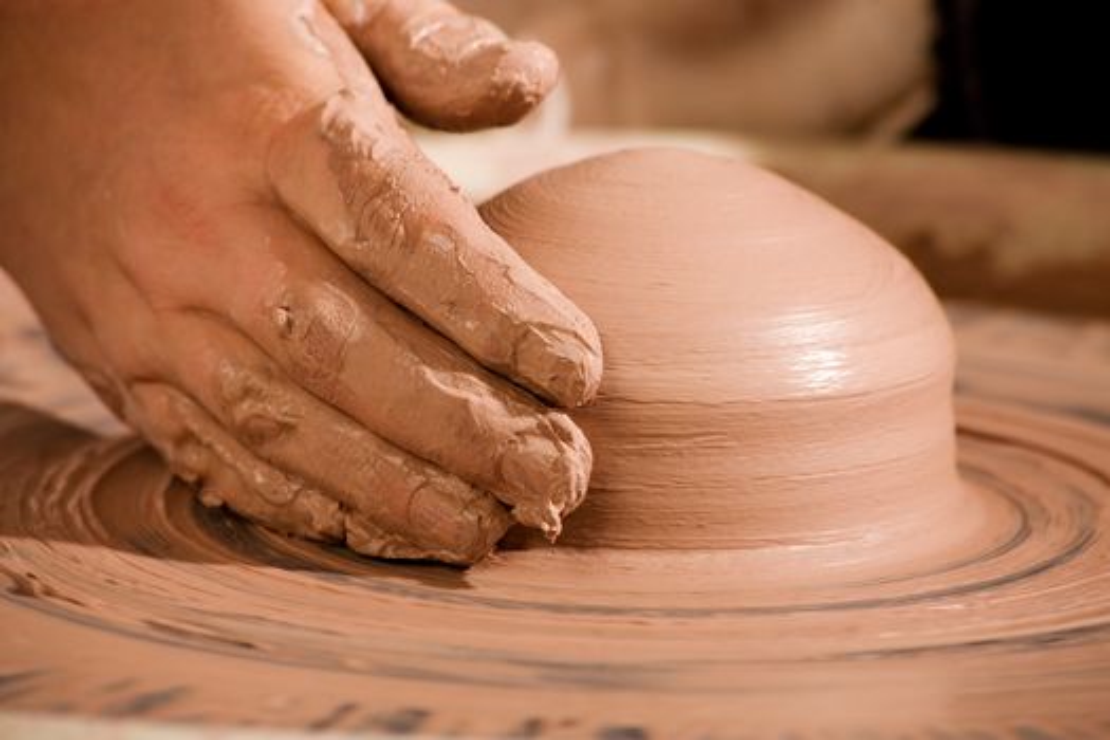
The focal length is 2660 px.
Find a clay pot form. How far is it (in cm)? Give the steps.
Pixel: (745, 358)
Edge pixels: (546, 172), (939, 544)
Size in pixels = √((939 - 546)² + (544 - 172)²) = 541 px
True size ≈ 12.5 cm
Depth = focal length × true size / size in pixels = 2660 × 12.5 / 541 = 61.5 cm
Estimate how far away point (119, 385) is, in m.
0.66
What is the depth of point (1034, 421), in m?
0.76
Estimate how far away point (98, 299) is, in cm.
65.6
